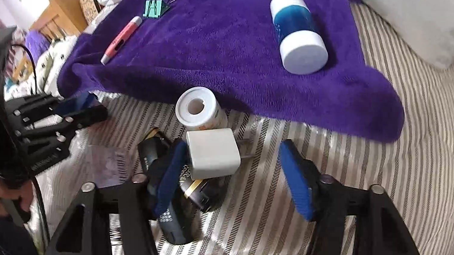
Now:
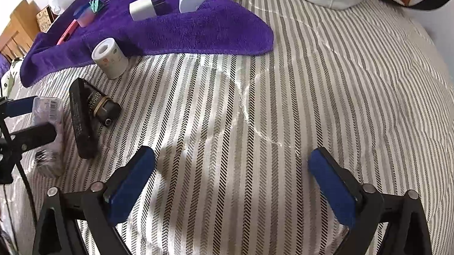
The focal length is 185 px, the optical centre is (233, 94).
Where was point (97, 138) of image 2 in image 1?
[190, 220]
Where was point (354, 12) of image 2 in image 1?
[449, 74]
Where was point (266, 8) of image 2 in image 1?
[386, 63]
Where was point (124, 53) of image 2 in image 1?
[222, 106]
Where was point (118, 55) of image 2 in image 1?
[219, 117]
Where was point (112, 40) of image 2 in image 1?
[210, 93]
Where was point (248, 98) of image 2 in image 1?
hidden
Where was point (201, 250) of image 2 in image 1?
out of view
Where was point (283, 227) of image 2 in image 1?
out of view
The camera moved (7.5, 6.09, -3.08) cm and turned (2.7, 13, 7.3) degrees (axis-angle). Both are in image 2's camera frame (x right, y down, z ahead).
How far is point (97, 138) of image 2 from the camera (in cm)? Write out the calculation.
In image 1: (190, 220)
Lens distortion: too large to triangulate
Depth ≈ 12.4 cm
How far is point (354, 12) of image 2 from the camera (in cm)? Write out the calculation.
In image 1: (449, 74)
Lens distortion: too large to triangulate
Depth ≈ 19.8 cm
